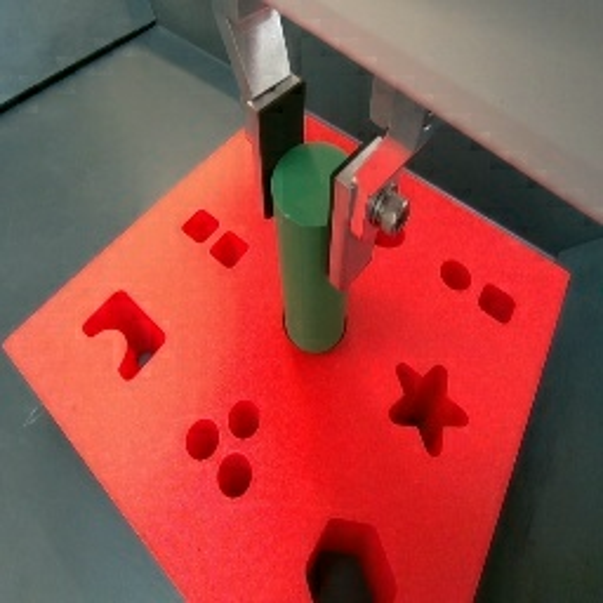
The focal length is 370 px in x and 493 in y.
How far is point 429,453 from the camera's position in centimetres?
18.2

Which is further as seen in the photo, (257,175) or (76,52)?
(76,52)

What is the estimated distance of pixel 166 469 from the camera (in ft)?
0.530

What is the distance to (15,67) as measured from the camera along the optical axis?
0.378 m

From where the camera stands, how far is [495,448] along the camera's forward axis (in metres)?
0.169

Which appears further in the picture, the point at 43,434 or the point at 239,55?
the point at 43,434

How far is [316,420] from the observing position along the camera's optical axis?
0.174 m

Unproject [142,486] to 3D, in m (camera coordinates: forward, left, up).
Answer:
(0.158, 0.066, -0.060)

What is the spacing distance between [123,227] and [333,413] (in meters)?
0.219

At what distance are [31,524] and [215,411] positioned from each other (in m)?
0.118

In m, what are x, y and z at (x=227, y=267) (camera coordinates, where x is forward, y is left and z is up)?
(0.237, 0.043, 0.016)

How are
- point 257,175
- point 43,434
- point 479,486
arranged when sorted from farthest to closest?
point 43,434, point 479,486, point 257,175

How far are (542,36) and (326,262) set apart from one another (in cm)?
9.2

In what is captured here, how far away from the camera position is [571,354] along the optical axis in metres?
0.217

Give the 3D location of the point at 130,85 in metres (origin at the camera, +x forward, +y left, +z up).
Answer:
(0.399, 0.180, 0.177)

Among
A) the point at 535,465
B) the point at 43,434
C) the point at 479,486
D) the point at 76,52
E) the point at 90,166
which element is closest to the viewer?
the point at 479,486

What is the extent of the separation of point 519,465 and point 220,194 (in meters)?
0.213

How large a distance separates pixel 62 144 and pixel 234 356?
0.285 metres

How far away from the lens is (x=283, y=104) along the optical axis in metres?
0.129

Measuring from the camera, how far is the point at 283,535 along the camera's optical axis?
0.150m

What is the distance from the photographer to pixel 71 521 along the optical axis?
0.197m

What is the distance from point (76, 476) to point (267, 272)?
5.52 inches

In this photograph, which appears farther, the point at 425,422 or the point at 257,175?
the point at 425,422
